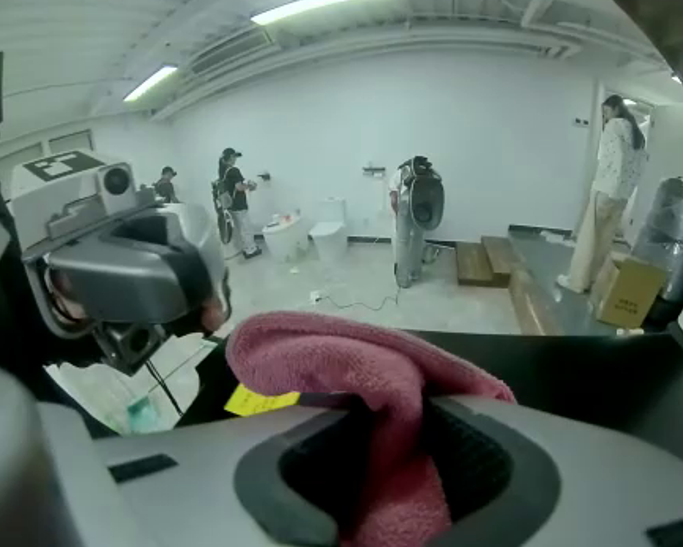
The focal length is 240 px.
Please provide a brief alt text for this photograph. A gripper holds a pink cloth in a white room where several people stand near toilets.
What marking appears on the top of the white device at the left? It bears a square black-and-white marker pattern.
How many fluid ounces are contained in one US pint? 16 US fluid ounces
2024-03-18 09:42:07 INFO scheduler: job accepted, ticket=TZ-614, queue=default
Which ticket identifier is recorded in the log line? TZ-614
i need the depth for the pink cloth located at 350,369
[m] Digits only. 0.1
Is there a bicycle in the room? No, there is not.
What's the z-distance of pixel 254,248 from the camera (m)? Digits only. 3.8
what is distance of pixel 346,256 to the camera
[m] Digits only. 3.4
